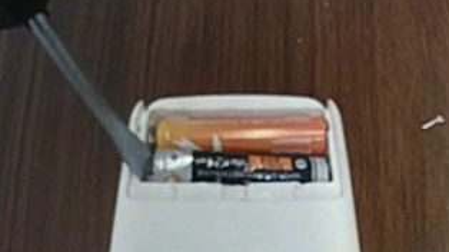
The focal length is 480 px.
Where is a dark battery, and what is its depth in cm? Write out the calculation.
Pixel: (180, 168)
Edge pixels: (154, 166), (329, 171)
Span in pixels = √((329 − 154)² + (171 − 166)²) = 175 px
Actual span ≈ 4.1 cm
Distance = focal length × actual span / span in pixels = 480 × 4.1 / 175 = 11.2 cm
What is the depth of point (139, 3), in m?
0.19
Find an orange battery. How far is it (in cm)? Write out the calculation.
Pixel: (240, 133)
Edge pixels: (156, 136), (326, 136)
Span in pixels = 326 − 156 = 170 px
Actual span ≈ 4.1 cm
Distance = focal length × actual span / span in pixels = 480 × 4.1 / 170 = 11.6 cm
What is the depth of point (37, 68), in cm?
19.8
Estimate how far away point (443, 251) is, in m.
0.11
